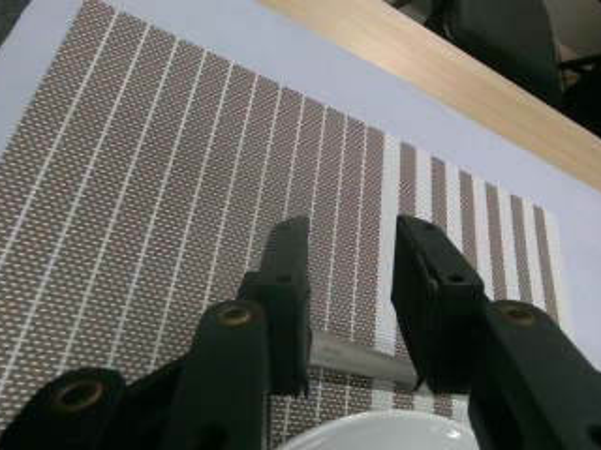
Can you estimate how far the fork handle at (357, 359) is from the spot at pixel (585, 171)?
33 centimetres
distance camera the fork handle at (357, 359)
17 centimetres
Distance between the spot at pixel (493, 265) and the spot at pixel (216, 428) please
22 centimetres
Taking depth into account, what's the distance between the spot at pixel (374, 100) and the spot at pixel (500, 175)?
10 centimetres
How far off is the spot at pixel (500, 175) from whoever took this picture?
27 centimetres
